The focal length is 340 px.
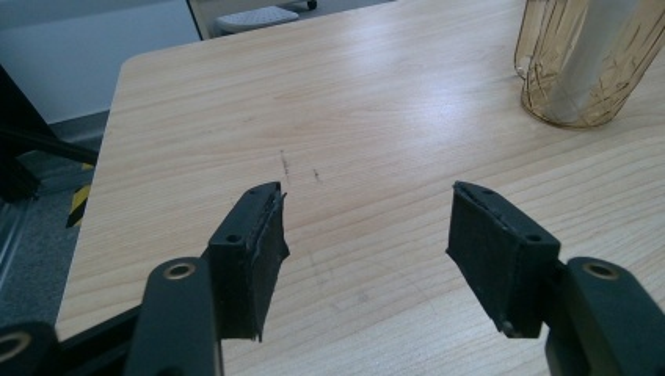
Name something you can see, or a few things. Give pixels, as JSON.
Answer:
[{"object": "amber see-through cup", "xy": [584, 63]}]

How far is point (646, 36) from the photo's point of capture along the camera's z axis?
8.29 inches

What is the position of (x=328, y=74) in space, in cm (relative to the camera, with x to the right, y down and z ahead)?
(-0.5, -12.0, 35.7)

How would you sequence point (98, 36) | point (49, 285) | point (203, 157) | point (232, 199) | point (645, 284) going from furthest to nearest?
1. point (98, 36)
2. point (49, 285)
3. point (203, 157)
4. point (232, 199)
5. point (645, 284)

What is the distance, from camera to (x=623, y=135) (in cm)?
25.7

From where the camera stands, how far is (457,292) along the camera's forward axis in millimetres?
185

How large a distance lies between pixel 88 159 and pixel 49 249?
1.119ft

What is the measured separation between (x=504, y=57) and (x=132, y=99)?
1.287ft

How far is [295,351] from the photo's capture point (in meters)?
0.171

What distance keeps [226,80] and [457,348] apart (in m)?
0.331

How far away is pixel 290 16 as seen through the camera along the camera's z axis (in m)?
1.746

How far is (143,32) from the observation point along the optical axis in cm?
118.7

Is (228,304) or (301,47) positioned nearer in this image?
(228,304)

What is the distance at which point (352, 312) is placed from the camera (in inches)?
7.18

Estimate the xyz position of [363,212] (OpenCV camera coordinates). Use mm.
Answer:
(20, 16, 228)

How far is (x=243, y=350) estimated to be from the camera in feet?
0.571

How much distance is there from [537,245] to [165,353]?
0.071 meters

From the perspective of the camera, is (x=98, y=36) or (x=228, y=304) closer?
(x=228, y=304)
